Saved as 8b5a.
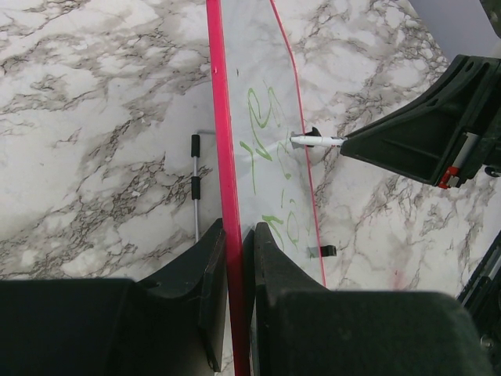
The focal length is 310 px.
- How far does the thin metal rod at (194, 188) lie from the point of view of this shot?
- 35.4 centimetres
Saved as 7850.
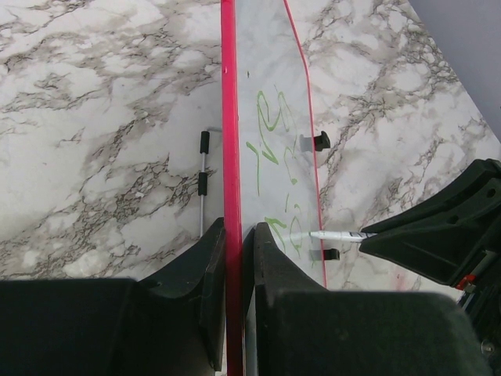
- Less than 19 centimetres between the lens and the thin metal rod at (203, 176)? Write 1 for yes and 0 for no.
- 0
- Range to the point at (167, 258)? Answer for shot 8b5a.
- 32.9 centimetres
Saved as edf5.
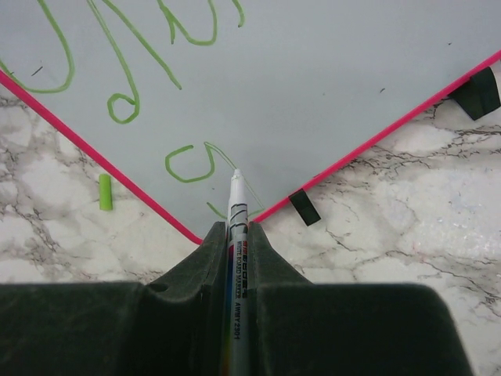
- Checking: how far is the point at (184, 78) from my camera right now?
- 19.3 centimetres
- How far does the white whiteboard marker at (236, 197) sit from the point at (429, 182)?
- 16.6 centimetres
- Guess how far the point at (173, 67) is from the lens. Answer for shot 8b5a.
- 38.0 centimetres
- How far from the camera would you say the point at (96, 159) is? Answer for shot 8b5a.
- 32.3 centimetres
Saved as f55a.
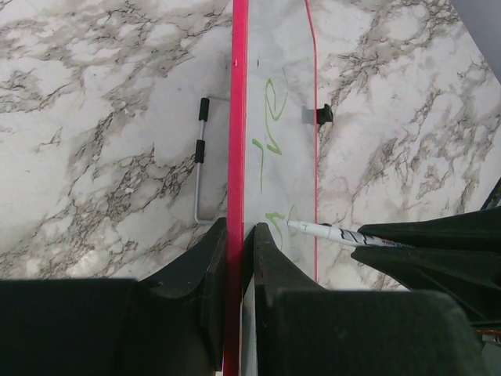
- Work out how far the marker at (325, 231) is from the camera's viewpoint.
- 21.1 centimetres
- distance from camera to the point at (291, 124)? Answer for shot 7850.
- 27.8 centimetres
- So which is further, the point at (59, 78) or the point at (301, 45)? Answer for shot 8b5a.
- The point at (301, 45)
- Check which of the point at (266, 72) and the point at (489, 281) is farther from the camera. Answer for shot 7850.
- The point at (489, 281)
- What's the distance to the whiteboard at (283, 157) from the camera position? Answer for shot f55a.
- 21.3 centimetres
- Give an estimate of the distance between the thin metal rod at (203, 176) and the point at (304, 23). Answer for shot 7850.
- 30.9 centimetres
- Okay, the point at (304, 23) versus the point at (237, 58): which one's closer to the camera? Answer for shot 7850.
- The point at (237, 58)
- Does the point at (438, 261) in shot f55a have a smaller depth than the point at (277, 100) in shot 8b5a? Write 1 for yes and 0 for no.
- 1
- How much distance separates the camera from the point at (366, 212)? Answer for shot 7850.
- 44.3 centimetres
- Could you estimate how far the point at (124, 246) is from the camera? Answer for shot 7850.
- 31.1 centimetres
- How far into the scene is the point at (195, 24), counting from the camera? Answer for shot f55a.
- 37.1 centimetres
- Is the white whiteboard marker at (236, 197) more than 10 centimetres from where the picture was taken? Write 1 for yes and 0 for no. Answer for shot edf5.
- 1
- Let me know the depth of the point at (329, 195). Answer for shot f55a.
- 42.0 centimetres
